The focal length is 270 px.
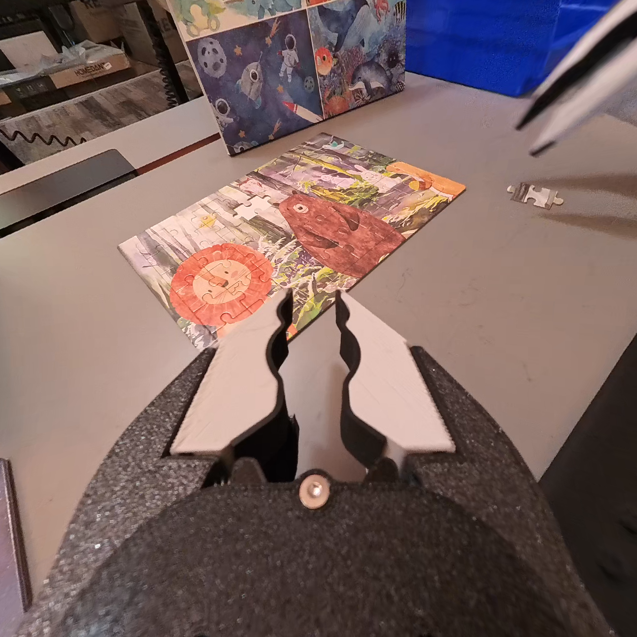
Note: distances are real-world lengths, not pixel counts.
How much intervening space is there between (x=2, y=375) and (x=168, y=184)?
0.255 metres

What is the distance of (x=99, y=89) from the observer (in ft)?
8.765

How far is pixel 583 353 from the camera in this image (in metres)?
0.175

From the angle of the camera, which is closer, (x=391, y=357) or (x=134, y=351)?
(x=391, y=357)

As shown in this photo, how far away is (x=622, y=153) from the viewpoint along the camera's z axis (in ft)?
0.938

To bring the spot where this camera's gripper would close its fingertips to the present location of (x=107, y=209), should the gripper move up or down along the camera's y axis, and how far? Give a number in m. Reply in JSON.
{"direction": "up", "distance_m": 0.116}

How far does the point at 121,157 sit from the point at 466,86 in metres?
0.532

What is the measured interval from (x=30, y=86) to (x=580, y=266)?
13.466 feet

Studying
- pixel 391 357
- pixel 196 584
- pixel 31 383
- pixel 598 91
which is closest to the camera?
pixel 196 584

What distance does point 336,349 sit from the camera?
19.4 cm

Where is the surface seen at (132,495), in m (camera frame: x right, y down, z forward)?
(-0.038, 0.036, 0.054)

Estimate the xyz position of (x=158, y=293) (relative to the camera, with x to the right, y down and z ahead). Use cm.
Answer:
(-14.3, -2.2, 23.8)

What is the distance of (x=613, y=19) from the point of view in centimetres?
18.9

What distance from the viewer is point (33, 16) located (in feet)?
8.379

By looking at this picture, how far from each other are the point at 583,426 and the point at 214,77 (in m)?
0.458

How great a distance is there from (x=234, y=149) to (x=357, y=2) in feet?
0.772

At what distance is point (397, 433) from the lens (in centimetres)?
6.6

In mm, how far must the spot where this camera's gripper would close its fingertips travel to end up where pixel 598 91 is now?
231

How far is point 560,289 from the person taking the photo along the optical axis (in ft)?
0.667

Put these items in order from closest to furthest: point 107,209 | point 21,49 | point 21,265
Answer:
point 21,265 < point 107,209 < point 21,49

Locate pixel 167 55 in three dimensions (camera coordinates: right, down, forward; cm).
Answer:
(-76.8, -133.4, 135.8)

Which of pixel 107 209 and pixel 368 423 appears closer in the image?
pixel 368 423

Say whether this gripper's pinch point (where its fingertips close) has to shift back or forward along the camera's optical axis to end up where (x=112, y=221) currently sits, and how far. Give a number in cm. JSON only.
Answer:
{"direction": "forward", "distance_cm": 15.2}

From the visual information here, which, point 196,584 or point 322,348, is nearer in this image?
point 196,584

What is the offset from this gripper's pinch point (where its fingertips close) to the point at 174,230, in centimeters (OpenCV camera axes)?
(-15.4, -8.0, 13.3)

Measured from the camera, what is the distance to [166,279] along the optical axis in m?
0.247

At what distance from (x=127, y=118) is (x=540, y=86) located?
2957 millimetres
